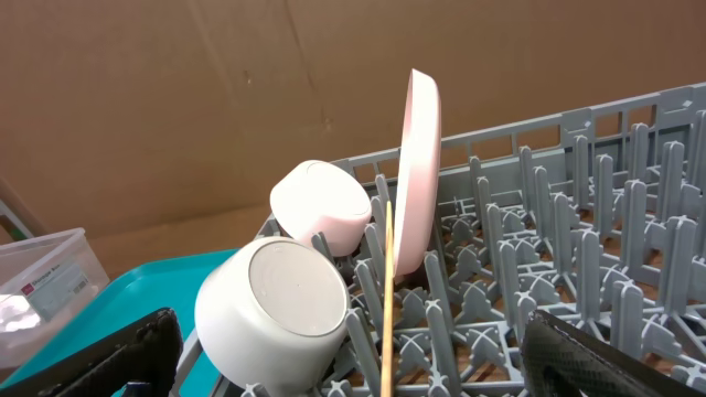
Along the gripper's pointing direction, would the pale pink bowl @ column 417, row 178 lie beyond a 0.071 meters advance? (Y/N)
Y
How far apart are the fingertips and the white bowl @ column 273, row 302? Use m. A rough figure will do. Tell me briefly.
Measured at the fingertips, my distance to the white bowl @ column 273, row 302 is 0.15 meters.
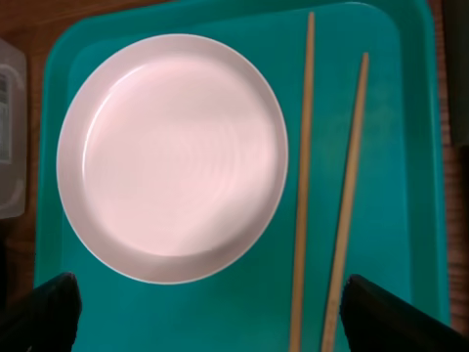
Along the gripper's pointing direction, would the white bowl @ column 174, row 141 lie beyond a 0.2 meters advance? (Y/N)
N
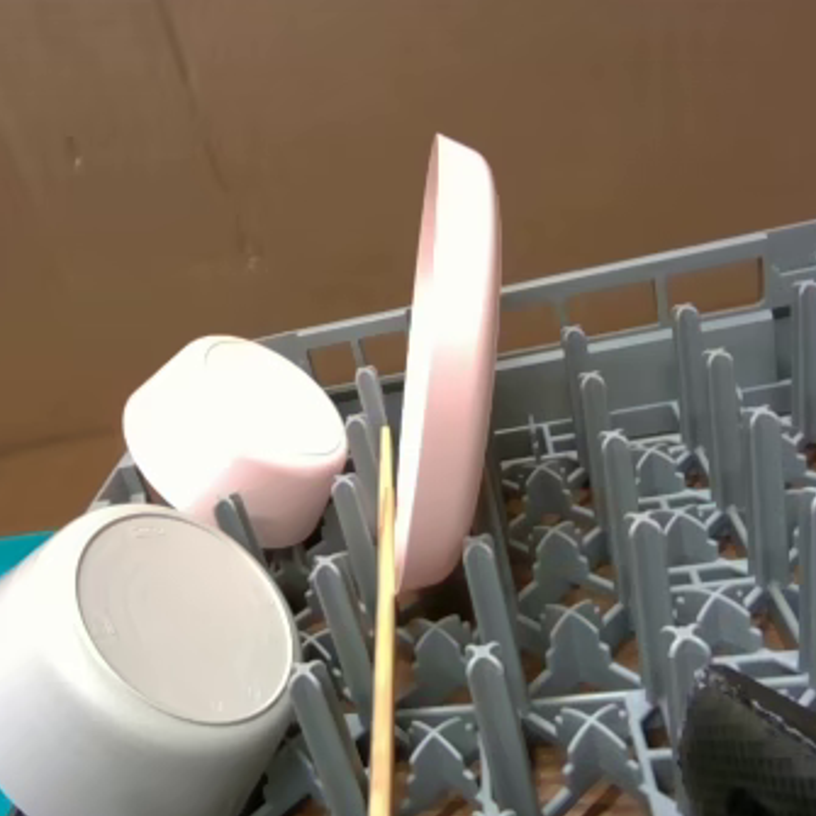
Along the gripper's pointing direction, would the pale pink bowl @ column 449, row 366 lie beyond a 0.07 meters advance? (Y/N)
Y
